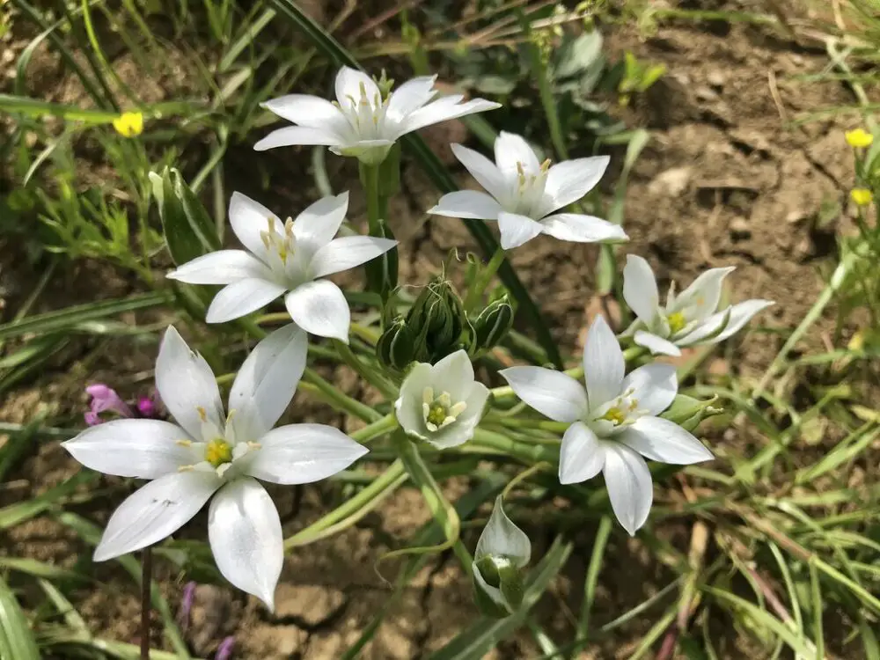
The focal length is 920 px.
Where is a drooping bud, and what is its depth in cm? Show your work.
Position in the image: (500, 565)
Opposite edges: (496, 617), (501, 496)
Apparent size = √((501 - 496)² + (617 - 496)²) = 121 px
Real size ≈ 1.7 cm
Distance = focal length · real size / apparent size = 920 · 1.7 / 121 = 12.9 cm
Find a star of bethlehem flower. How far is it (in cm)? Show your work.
Position in the image: (216, 457)
Opposite edges: (95, 552), (304, 367)
Apparent size = √((304 - 95)² + (552 - 367)²) = 279 px
Real size ≈ 3.9 cm
Distance = focal length · real size / apparent size = 920 · 3.9 / 279 = 12.9 cm
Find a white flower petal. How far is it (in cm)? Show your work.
Position in the image: (247, 539)
Opposite edges: (234, 481), (269, 609)
Apparent size = √((269 - 234)² + (609 - 481)²) = 133 px
Real size ≈ 1.8 cm
Distance = focal length · real size / apparent size = 920 · 1.8 / 133 = 12.5 cm
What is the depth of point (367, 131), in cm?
15.1
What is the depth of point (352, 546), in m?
0.19
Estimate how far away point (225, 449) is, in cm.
13.3
